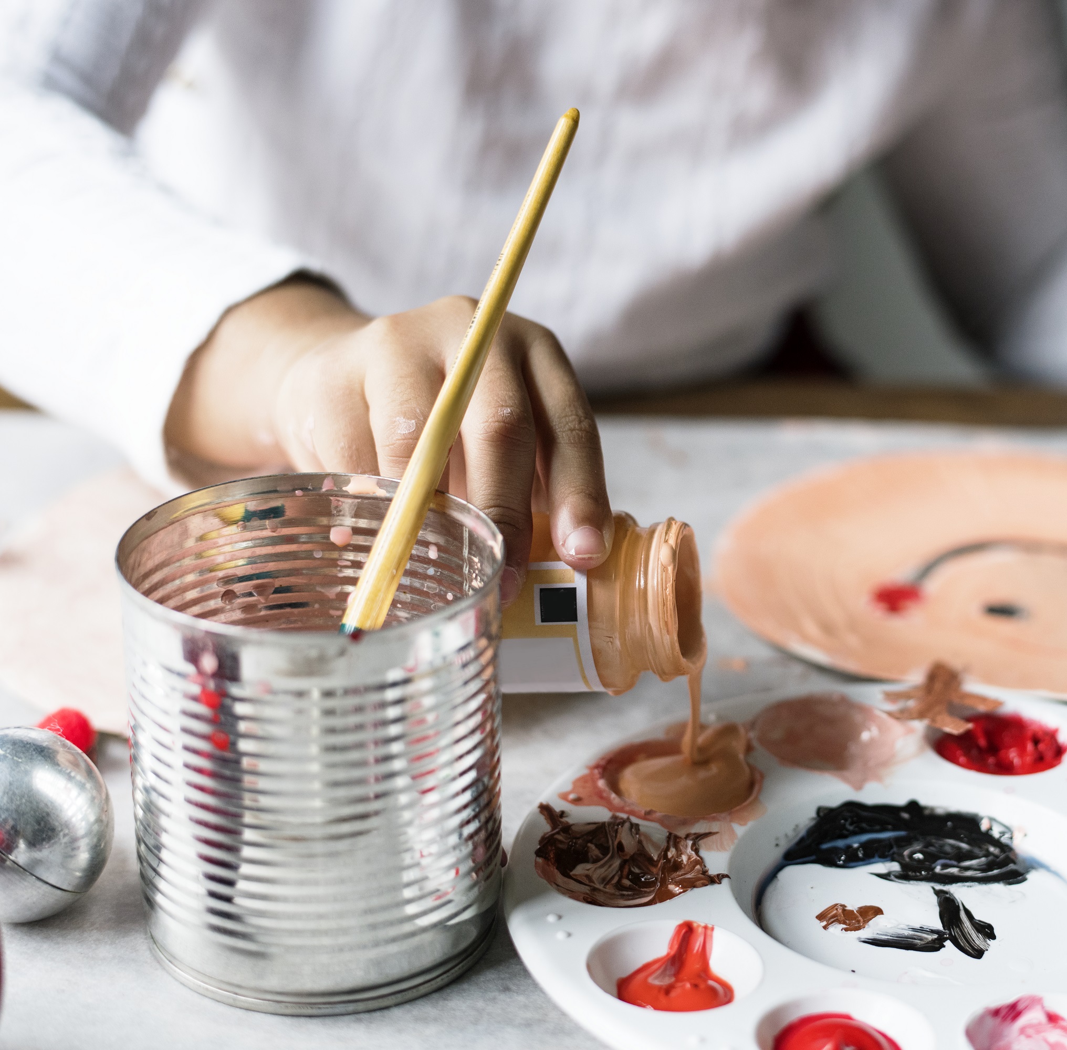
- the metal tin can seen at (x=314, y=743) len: 116 millimeters
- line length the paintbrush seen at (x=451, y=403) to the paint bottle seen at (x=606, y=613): 72 millimeters
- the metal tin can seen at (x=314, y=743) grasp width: 79 millimeters
